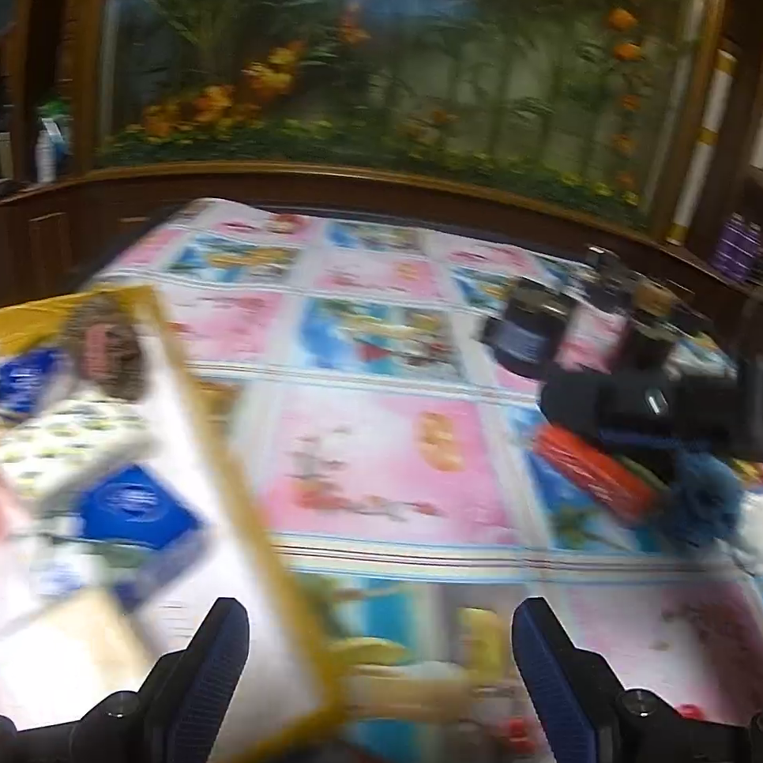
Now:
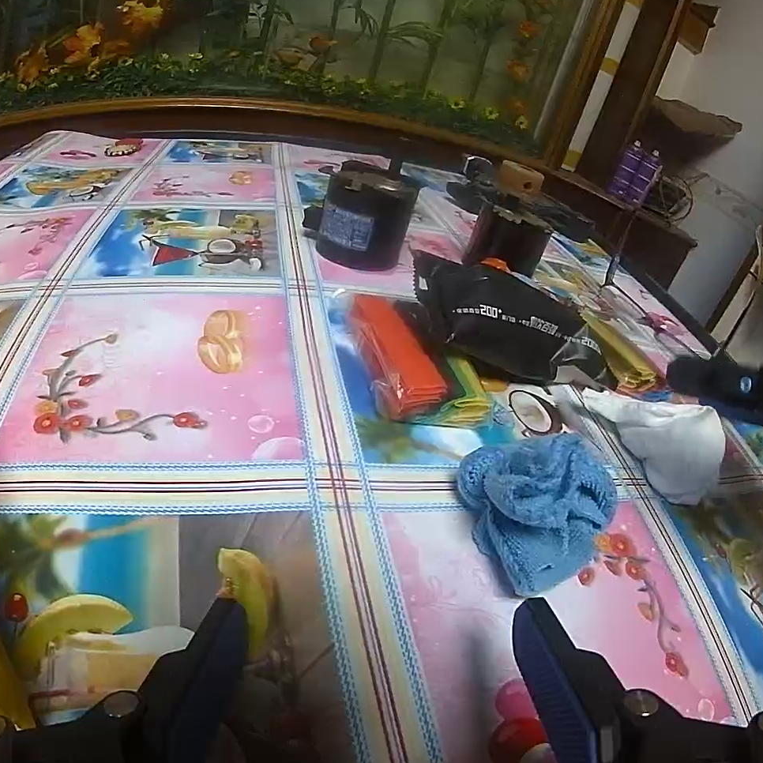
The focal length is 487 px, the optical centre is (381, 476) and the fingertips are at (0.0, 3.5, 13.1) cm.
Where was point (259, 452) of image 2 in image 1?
[482, 537]
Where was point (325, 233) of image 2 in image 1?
[501, 345]
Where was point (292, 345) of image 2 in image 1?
[491, 448]
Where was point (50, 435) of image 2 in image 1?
[313, 510]
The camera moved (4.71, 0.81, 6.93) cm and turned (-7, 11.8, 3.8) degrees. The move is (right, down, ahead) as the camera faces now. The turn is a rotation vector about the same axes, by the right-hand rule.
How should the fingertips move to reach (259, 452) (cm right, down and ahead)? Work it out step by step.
Match in image 1: (482, 537)
Lens distortion: small
With the camera's turn undone = (482, 537) rotated by (7, -11.8, -3.8) degrees = (382, 473)
Disparity in x = 382 − 259 = 123 px
Pixels from centre = 382 − 381 = 1 px
Depth = (focal length × move right − pixels from centre × move ahead) ÷ disparity = (487 × 4.71 − 1 × 6.93) ÷ 123 = (2293.77 − 6.93) ÷ 123 = 2286.84 ÷ 123 = 18.6 cm
Right of the camera = (x − centre x) × depth ÷ focal length = (259 − 381) × 18.6 ÷ 487 = -4.7 cm
Down from the camera = (y − centre y) × depth ÷ focal length = (452 − 476) × 18.6 ÷ 487 = -0.9 cm
Offset = (right, down, depth) − fingertips = (-4.7, -0.9, 18.6) − (0.0, 3.5, 13.1) = (-4.7, -4.4, 5.5) cm
Between the fingers? no
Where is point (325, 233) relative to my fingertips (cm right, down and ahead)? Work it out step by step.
Match in image 1: (501, 345)
Lens distortion: too large to triangulate
Depth by eye ≈ 29.1 cm
Right of the camera ≈ -3.7 cm
Down from the camera ≈ -16.0 cm
Offset = (right, down, depth) − fingertips = (-3.7, -16.0, 29.1) − (0.0, 3.5, 13.1) = (-3.7, -19.5, 16.0) cm
Between the fingers? no
